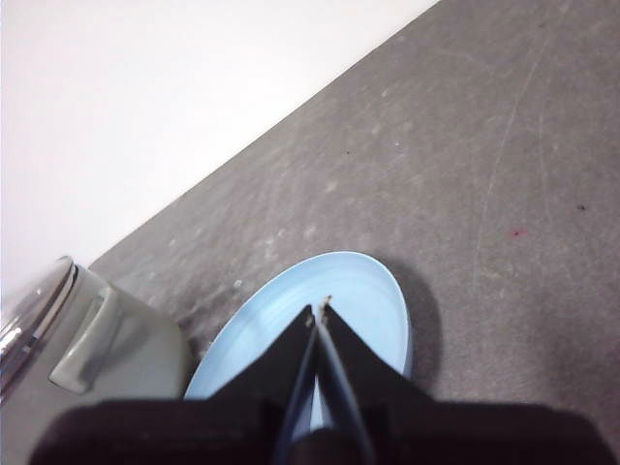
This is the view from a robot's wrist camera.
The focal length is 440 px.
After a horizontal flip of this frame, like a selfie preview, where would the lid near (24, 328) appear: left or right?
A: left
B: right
B
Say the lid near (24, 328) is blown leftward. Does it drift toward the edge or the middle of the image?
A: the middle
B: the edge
B
